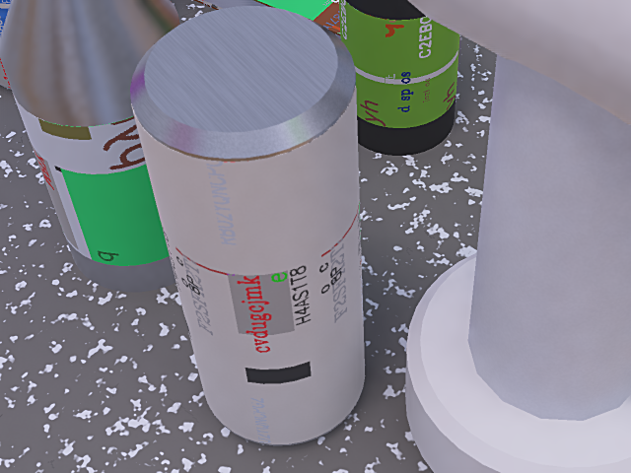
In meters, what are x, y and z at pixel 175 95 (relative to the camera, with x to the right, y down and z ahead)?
(-0.032, -0.032, 0.234)

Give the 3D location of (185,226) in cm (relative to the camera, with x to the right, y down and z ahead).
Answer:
(-3.1, -0.2, 25.0)

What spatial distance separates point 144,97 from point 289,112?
0.113 feet

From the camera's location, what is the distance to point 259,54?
0.792ft

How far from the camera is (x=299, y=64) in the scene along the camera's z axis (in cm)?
23.8

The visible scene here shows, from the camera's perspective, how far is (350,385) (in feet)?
1.035

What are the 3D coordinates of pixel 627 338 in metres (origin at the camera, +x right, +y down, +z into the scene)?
(0.079, 0.026, 0.260)

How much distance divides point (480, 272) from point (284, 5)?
0.214 metres

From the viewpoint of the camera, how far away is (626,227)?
0.224 m

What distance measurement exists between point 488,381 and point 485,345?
0.049 feet

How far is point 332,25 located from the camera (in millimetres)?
437

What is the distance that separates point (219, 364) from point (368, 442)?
0.198 feet

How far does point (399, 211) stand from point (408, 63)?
55mm

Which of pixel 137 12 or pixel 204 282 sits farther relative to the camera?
pixel 137 12

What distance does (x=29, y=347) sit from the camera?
0.355 meters

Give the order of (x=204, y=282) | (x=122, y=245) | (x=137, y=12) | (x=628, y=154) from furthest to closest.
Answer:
(x=122, y=245) → (x=137, y=12) → (x=204, y=282) → (x=628, y=154)

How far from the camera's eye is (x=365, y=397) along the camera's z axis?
335 mm

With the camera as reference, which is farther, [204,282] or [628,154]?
[204,282]

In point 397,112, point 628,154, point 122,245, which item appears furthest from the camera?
point 397,112

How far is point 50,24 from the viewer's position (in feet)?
0.953

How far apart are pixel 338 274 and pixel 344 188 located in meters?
0.029

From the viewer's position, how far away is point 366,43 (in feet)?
1.210
